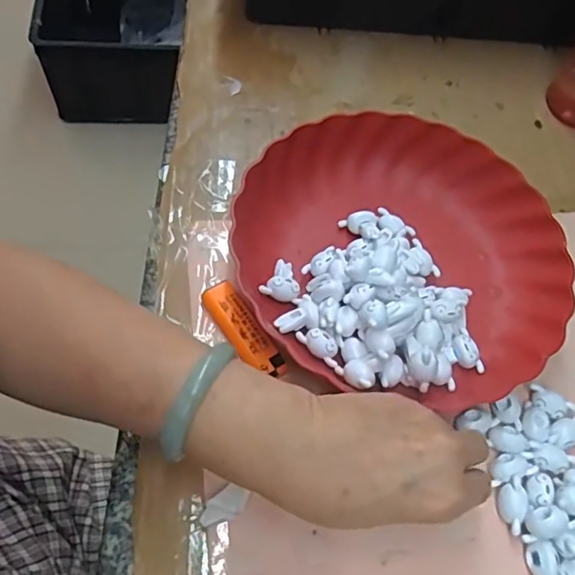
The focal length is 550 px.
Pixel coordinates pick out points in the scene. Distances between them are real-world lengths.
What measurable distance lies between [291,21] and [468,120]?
209 millimetres

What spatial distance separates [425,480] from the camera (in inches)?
10.39

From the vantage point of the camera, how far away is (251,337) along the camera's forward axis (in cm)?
37.9

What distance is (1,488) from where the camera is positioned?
14.48 inches

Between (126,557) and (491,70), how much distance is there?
56.9cm

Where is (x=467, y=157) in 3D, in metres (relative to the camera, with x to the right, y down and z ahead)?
(0.150, -0.109, 0.453)

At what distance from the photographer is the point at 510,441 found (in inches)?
14.36

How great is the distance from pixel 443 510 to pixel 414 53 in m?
0.484

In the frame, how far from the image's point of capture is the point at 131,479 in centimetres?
34.2

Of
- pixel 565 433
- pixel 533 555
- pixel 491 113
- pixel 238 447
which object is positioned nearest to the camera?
pixel 238 447

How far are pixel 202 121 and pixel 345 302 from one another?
0.229 m

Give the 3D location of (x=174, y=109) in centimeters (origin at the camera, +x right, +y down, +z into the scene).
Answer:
(-10.3, -16.4, 50.2)

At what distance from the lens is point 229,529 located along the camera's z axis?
322 mm

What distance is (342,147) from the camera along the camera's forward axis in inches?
18.18

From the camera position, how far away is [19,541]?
34.8 cm

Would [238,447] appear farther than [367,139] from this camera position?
No

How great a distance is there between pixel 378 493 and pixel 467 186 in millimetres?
289

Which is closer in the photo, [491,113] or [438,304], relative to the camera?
[438,304]

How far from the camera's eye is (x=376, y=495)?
26.4 centimetres

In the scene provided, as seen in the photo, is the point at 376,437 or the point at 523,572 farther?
the point at 523,572

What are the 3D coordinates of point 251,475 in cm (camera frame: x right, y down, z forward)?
(-1.7, 9.3, 27.1)

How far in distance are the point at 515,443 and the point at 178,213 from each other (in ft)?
0.981

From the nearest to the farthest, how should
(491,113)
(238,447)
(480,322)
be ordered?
(238,447), (480,322), (491,113)
